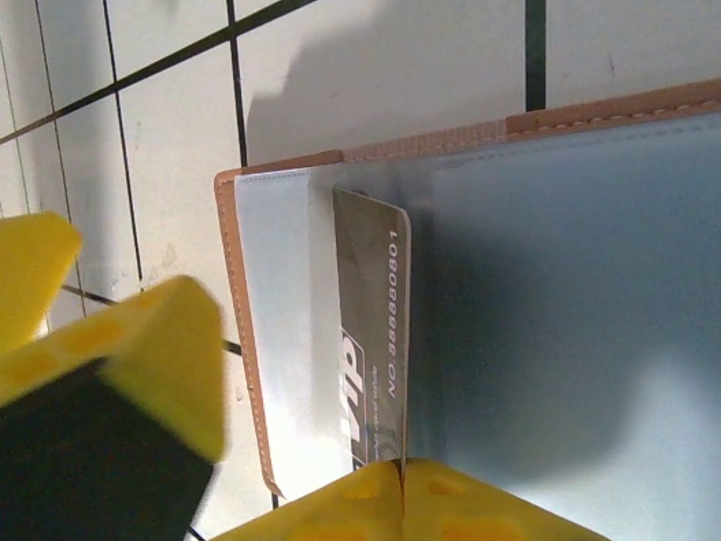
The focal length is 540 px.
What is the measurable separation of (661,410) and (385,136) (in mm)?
78

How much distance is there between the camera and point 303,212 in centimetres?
13.9

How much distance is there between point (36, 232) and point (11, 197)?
0.285 metres

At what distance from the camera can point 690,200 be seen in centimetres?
7.1

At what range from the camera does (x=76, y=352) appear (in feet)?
0.332

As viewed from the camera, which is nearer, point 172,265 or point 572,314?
point 572,314

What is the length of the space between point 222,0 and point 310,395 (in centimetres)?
11.8

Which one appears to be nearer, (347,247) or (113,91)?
(347,247)

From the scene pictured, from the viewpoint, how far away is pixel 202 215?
0.638 ft

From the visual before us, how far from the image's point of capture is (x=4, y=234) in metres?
0.185

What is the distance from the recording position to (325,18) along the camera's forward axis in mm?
132

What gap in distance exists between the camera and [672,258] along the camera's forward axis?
0.073m

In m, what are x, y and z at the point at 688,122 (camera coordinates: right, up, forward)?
(0.045, 0.020, 0.072)

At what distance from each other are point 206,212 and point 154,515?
0.367ft

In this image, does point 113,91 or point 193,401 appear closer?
point 193,401

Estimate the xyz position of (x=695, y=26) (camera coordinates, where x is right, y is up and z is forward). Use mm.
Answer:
(47, 34, 74)

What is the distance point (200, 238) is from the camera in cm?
19.8

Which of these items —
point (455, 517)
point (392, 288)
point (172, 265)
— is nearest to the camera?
point (455, 517)

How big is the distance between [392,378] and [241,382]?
0.108m

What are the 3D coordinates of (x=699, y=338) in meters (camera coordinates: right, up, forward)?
(0.047, -0.009, 0.072)

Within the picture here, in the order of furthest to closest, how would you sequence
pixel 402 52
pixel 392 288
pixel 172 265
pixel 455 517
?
1. pixel 172 265
2. pixel 402 52
3. pixel 392 288
4. pixel 455 517

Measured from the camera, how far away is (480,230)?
0.323 ft
